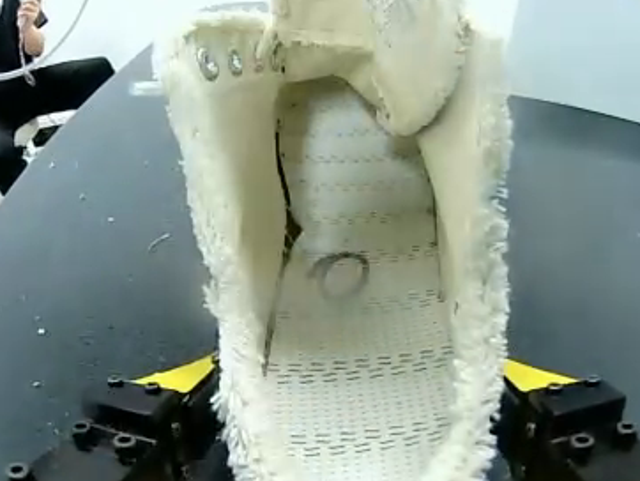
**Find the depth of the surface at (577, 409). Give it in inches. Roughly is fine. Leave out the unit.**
2

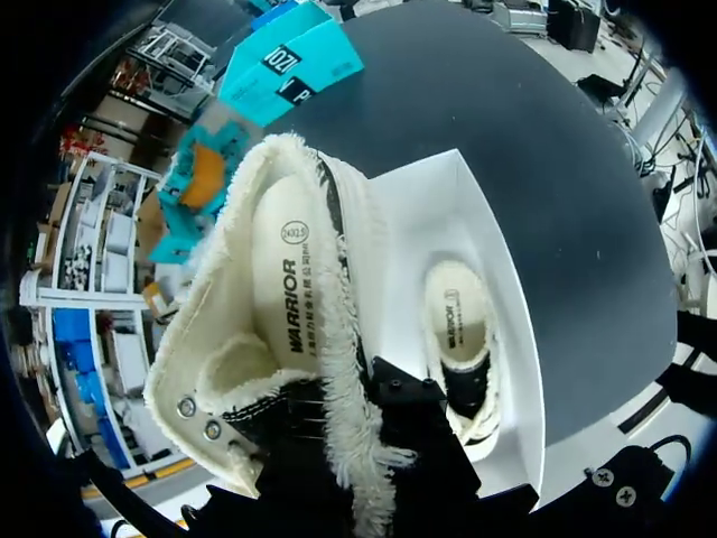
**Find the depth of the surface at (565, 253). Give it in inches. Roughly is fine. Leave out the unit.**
9

